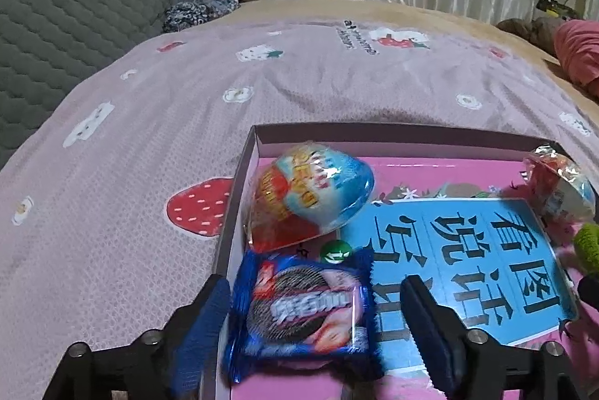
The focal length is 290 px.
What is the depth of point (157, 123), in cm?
26.0
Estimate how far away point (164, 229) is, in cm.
17.5
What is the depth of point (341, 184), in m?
0.147
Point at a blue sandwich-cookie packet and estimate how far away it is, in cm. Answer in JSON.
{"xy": [297, 311], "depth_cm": 11.8}
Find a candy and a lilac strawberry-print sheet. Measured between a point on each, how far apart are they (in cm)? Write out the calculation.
Candy: pixel (313, 188), depth ≈ 14.4 cm
Lilac strawberry-print sheet: pixel (77, 244), depth ≈ 15.5 cm
Gap in the image plane ≈ 18.1 cm
Depth gap = 15.5 − 14.4 = 1.1 cm
Total distance = √(gap in the image plane² + depth gap²) = √(18.1² + 1.1²) = 18.1 cm
